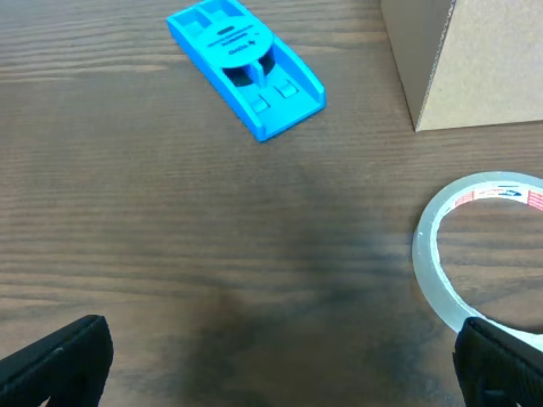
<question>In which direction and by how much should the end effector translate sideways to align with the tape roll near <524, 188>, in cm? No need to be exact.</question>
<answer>13 cm to the right</answer>
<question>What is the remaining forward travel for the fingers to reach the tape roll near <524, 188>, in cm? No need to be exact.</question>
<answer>11 cm</answer>
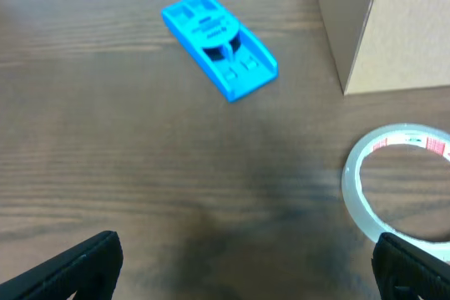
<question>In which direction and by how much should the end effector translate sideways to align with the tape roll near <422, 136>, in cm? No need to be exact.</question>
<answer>13 cm to the right</answer>
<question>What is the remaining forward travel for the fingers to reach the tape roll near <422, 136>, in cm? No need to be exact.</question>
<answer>11 cm</answer>
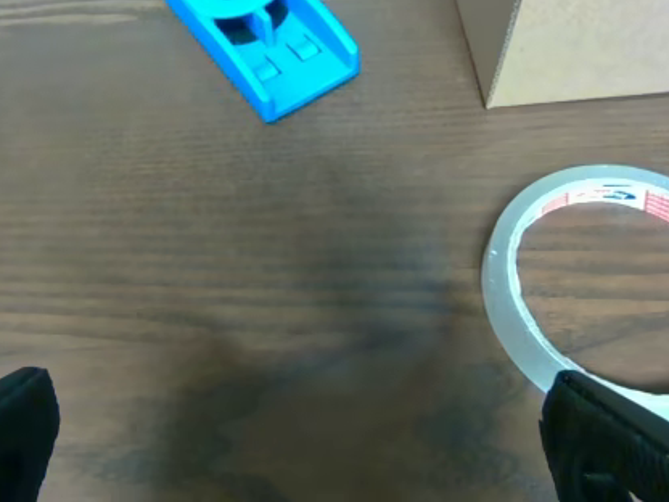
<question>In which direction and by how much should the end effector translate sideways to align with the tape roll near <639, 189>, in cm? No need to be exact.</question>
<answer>13 cm to the right</answer>
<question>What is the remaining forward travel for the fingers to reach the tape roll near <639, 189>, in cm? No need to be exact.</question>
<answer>11 cm</answer>
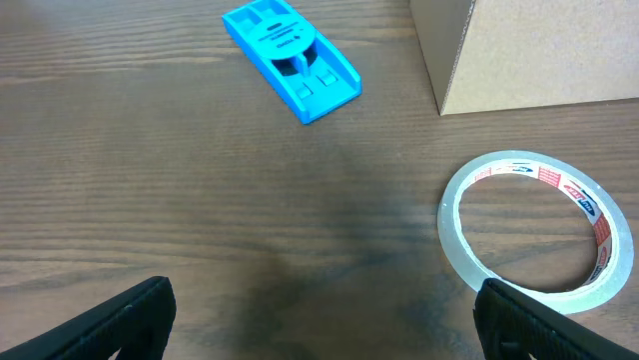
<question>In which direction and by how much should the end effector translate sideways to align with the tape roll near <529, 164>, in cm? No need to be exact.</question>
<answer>13 cm to the right</answer>
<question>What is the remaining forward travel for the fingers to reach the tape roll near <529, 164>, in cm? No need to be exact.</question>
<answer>11 cm</answer>
